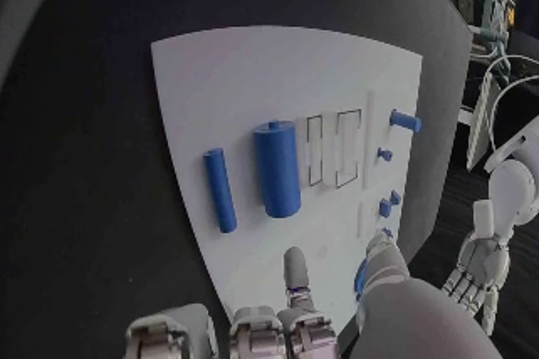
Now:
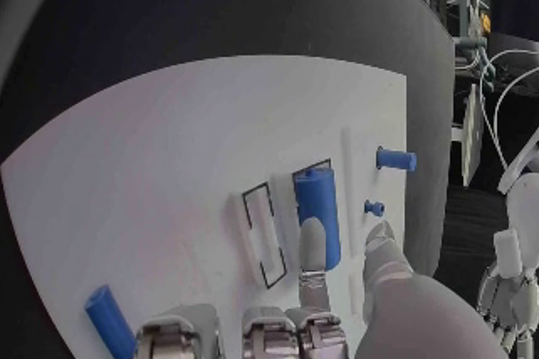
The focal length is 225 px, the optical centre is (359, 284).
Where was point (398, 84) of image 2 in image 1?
[415, 62]
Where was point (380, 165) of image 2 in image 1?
[392, 123]
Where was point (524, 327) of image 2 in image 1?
[491, 282]
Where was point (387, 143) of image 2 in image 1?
[400, 107]
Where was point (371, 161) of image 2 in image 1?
[386, 119]
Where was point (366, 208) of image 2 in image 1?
[379, 154]
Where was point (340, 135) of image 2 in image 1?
[367, 94]
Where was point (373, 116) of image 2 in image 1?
[392, 85]
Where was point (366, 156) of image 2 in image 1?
[383, 115]
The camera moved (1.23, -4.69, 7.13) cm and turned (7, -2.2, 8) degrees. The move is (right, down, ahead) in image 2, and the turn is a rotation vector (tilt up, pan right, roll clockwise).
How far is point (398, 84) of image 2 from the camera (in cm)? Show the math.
Match in image 1: (415, 62)
Lens distortion: too large to triangulate
Estimated depth ≈ 25.8 cm
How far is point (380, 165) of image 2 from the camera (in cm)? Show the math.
Match in image 1: (392, 123)
Lens distortion: too large to triangulate
Estimated depth ≈ 24.2 cm
